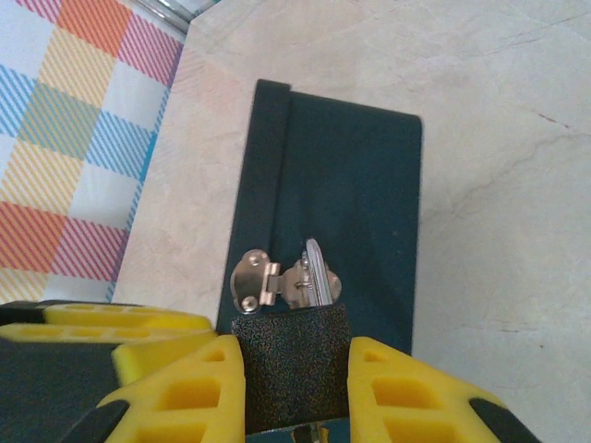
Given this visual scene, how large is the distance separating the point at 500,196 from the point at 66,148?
0.57 metres

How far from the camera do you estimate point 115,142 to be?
58.3 centimetres

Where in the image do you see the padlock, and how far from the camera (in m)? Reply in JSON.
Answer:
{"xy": [288, 337], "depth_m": 0.091}

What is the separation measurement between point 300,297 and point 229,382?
46 mm

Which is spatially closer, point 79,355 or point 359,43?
point 79,355

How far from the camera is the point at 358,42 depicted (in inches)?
12.18

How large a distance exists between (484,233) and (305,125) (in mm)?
124

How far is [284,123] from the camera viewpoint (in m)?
0.15

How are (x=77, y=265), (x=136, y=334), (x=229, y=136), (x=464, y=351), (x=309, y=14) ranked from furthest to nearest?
(x=77, y=265) > (x=229, y=136) > (x=309, y=14) > (x=464, y=351) > (x=136, y=334)

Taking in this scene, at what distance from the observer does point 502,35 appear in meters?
0.22

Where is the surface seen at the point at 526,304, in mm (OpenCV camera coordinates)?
(118, 41, 180)

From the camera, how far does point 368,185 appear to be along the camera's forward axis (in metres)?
0.15

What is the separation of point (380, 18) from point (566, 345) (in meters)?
0.27

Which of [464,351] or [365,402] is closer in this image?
[365,402]

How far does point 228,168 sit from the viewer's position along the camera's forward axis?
0.40 m

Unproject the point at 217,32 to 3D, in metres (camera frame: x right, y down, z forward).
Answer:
(-0.105, -0.270, 0.511)

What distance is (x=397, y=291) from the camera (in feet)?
0.47

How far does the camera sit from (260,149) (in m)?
0.14
